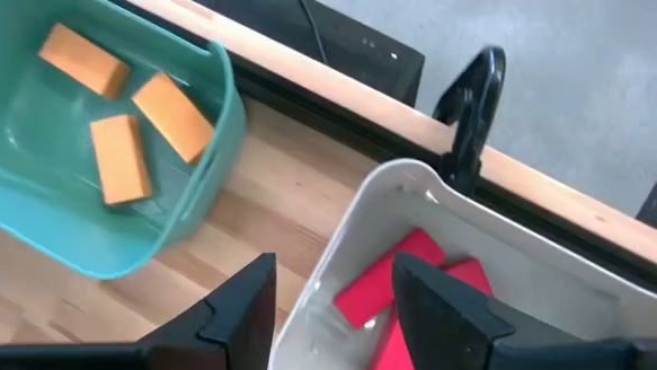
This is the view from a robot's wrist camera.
Relative to the white bin at x=545, y=281, is the orange block at x=179, y=122 on the left or the right in the image? Left
Down or up in the picture: which way must the orange block at x=179, y=122 go to end up at the white bin at x=545, y=281? Down
If the gripper moves 10 inches forward, will its fingertips undershoot the orange block at x=179, y=122? Reply YES or NO. NO
